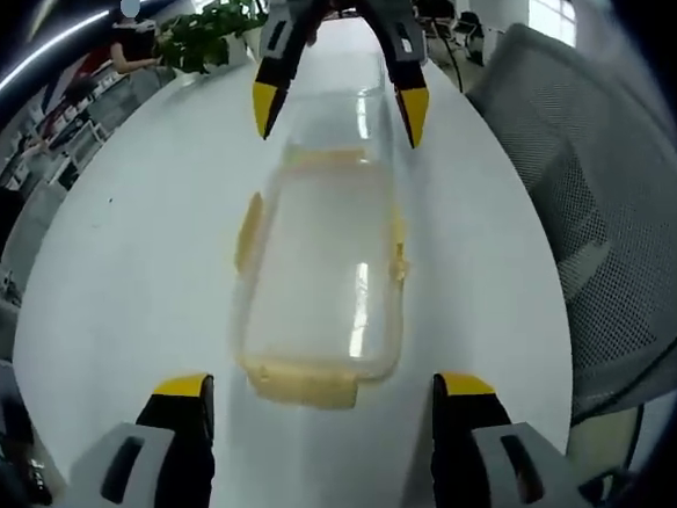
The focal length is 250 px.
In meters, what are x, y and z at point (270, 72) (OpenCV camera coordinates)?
(-0.050, -0.137, 0.143)

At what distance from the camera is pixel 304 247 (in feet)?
0.595

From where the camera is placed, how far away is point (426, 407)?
4.60 inches

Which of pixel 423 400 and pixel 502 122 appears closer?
pixel 423 400

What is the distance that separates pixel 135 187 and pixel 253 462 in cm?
41.4

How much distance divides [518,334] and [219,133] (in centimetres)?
41.8

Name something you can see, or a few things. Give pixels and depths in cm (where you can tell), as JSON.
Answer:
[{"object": "clear plastic food container", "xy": [322, 277]}, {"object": "white table", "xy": [143, 247], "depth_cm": 21.4}, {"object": "potted plant", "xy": [206, 34]}, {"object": "grey mesh chair", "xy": [583, 213]}]

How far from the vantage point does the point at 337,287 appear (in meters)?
0.162

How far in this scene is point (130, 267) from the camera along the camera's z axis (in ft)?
0.667

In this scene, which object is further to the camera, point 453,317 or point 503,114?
point 503,114

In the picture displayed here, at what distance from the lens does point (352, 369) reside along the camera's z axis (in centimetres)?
13.5

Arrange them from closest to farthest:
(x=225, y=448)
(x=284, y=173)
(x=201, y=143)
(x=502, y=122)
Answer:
(x=225, y=448) → (x=284, y=173) → (x=502, y=122) → (x=201, y=143)

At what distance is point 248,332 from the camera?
154 mm

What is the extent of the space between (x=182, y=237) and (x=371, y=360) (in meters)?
0.205

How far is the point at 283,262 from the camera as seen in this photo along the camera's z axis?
0.177 meters

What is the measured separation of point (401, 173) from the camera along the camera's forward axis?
0.683 feet

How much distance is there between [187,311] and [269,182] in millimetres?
139

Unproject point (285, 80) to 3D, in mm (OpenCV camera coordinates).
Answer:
(-40, -133, 151)
